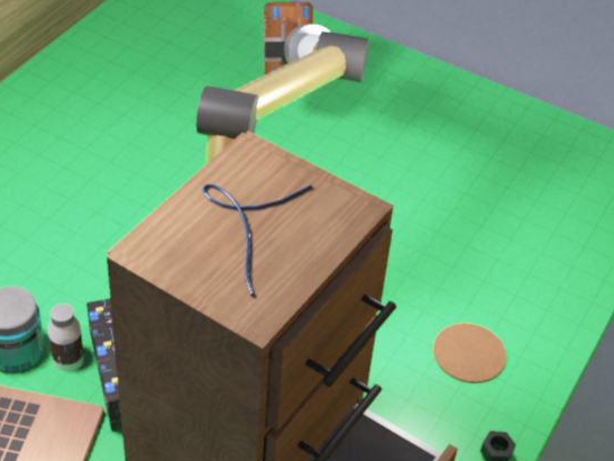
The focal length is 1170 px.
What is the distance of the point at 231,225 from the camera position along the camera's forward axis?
1.179 m

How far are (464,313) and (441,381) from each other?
131mm

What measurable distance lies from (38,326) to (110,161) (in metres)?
0.400

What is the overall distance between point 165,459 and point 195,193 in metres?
0.325

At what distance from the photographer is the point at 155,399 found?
4.132 feet

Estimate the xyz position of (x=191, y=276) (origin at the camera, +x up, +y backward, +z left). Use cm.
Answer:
(-4.4, -112.9, 11.1)

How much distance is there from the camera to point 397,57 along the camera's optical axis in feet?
6.913

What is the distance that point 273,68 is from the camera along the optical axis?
1.823 m

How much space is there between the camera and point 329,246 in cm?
116.7

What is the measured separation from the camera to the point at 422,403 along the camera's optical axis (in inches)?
62.53

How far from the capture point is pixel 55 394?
1563 millimetres

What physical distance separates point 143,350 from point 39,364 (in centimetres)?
43.5

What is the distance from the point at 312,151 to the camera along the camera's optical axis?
192.2 centimetres

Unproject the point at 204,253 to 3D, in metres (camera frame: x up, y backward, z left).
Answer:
(-0.023, -1.150, 0.100)

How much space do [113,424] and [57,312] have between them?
0.535 feet

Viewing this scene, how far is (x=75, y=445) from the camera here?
1.496 m

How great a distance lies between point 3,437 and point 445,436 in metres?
0.571

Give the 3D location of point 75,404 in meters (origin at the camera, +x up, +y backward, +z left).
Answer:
(-0.227, -1.540, 0.303)
